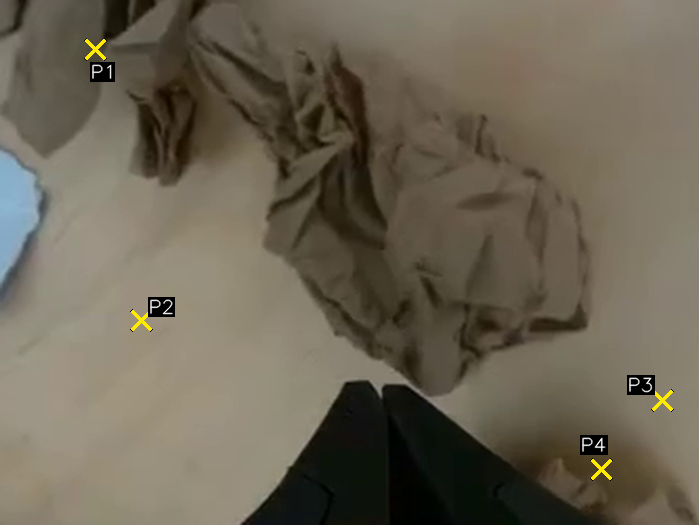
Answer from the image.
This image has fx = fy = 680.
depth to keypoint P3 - 141mm
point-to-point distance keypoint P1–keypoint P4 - 135mm
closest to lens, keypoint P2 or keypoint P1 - Keypoint P1
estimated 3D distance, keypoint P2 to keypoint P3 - 116mm
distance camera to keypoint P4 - 149mm
